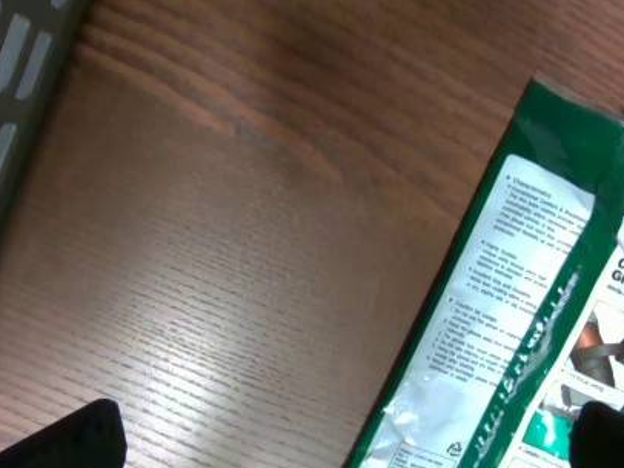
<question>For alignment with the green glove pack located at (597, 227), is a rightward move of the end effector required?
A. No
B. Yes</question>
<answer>B</answer>
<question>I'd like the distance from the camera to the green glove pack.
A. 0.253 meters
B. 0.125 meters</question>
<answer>A</answer>
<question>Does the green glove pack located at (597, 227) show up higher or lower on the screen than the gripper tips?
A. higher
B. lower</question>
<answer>A</answer>
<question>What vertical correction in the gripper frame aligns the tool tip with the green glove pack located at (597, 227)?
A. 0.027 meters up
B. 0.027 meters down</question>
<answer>B</answer>
